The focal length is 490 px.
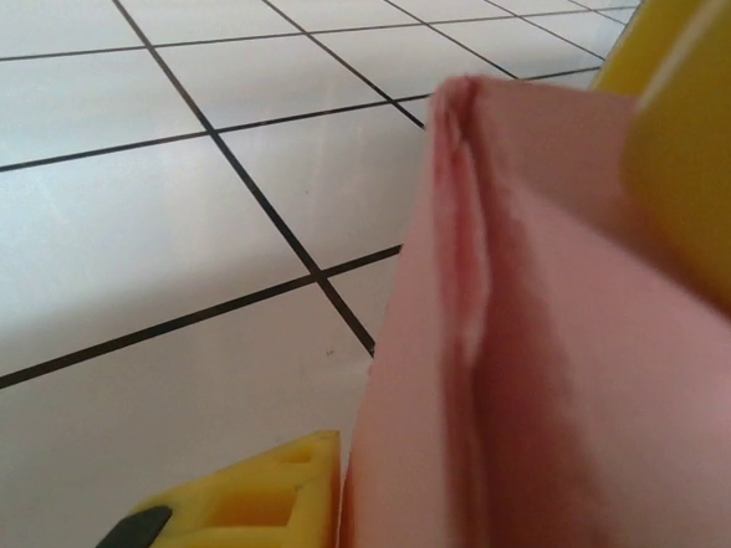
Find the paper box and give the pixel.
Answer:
(553, 387)

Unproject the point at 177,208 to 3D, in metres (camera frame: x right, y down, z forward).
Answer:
(-0.069, -0.024, 0.179)

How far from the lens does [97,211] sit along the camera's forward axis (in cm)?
17.1

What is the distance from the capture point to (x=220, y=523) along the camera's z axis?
0.200 feet

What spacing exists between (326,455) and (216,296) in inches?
3.35

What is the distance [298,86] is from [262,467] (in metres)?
0.230

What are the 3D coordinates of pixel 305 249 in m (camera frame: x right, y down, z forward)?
(-0.021, -0.009, 0.173)

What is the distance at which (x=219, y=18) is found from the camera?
0.320m

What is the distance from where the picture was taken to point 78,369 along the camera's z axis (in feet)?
0.417

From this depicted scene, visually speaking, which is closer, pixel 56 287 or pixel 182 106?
pixel 56 287

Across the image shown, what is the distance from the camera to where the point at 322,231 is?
181 millimetres

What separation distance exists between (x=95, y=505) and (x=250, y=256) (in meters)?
0.086

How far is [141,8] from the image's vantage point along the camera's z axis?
31.4 cm

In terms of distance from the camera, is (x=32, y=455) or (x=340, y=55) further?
(x=340, y=55)

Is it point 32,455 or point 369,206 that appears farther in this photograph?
point 369,206

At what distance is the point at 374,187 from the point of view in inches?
8.11

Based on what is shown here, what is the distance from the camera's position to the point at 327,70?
0.932 feet
